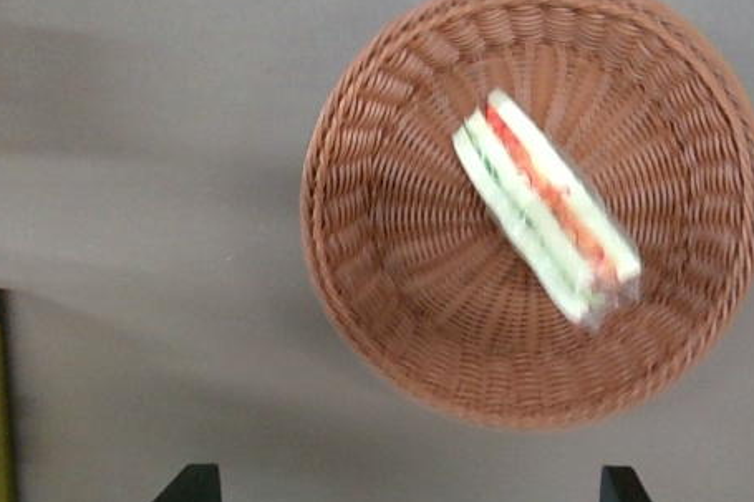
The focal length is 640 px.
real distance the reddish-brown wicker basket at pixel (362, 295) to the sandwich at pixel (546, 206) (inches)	6.0
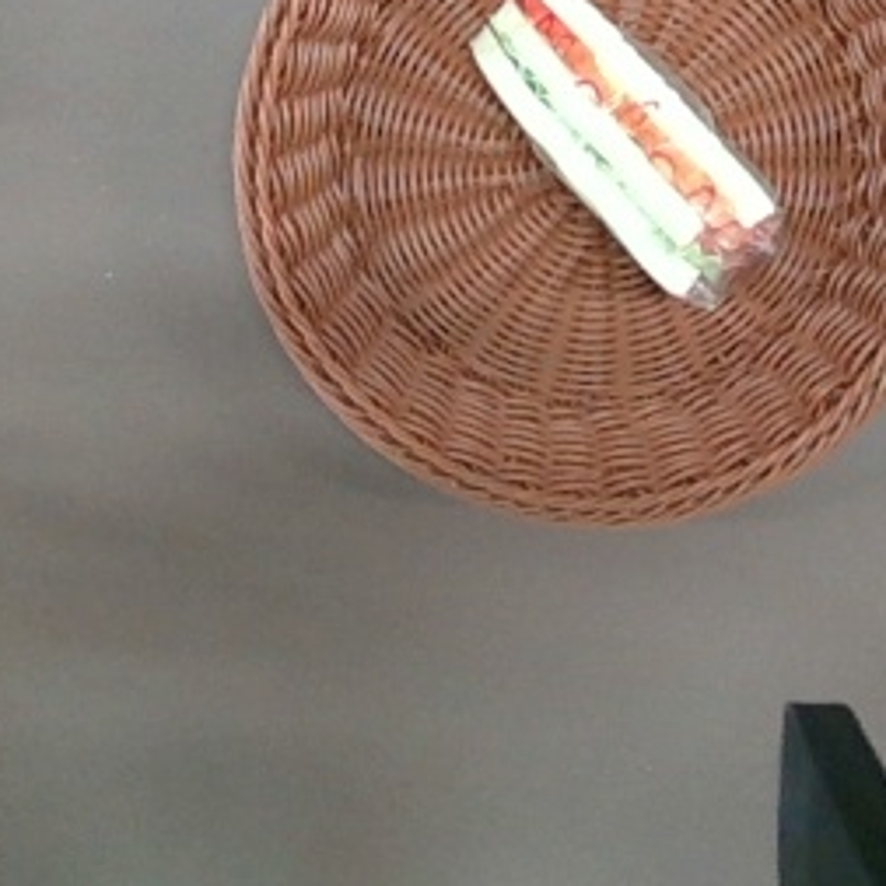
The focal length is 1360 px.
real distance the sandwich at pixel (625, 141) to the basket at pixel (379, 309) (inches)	5.9
